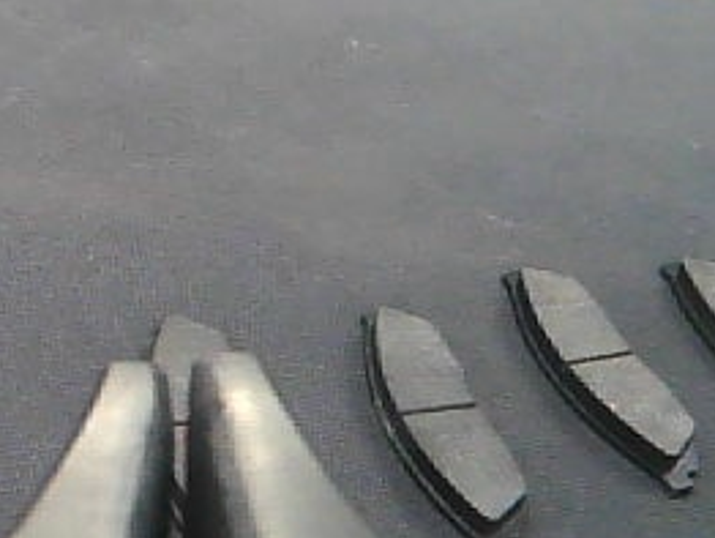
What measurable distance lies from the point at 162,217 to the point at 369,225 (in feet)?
0.304

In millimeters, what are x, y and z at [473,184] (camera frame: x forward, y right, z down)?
(642, 54, -40)

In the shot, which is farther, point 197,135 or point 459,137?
point 459,137

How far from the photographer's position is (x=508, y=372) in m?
0.547

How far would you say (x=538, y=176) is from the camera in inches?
25.99

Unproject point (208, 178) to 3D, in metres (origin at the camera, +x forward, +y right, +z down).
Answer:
(0.600, -0.066, -0.040)

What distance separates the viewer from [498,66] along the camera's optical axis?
2.408 feet

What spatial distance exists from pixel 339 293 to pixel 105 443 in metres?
0.451

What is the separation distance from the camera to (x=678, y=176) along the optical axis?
687 millimetres

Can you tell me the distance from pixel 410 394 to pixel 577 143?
231mm

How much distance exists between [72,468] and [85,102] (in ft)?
1.763

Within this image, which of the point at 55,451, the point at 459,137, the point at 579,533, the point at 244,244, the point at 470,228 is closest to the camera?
the point at 55,451

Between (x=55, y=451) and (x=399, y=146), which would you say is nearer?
(x=55, y=451)

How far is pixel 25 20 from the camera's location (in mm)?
671

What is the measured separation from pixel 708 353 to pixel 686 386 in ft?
0.087

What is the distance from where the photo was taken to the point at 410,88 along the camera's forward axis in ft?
2.286

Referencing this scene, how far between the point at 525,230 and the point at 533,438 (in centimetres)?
12.8

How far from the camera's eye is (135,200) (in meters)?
0.576

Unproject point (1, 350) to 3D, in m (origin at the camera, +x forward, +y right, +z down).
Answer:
(0.491, -0.131, 0.031)

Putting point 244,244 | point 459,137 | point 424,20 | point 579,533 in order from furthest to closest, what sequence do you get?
point 424,20
point 459,137
point 244,244
point 579,533

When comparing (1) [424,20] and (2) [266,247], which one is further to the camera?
(1) [424,20]

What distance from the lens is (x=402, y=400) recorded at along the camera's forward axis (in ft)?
1.652

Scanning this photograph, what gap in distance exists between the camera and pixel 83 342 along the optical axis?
505 mm
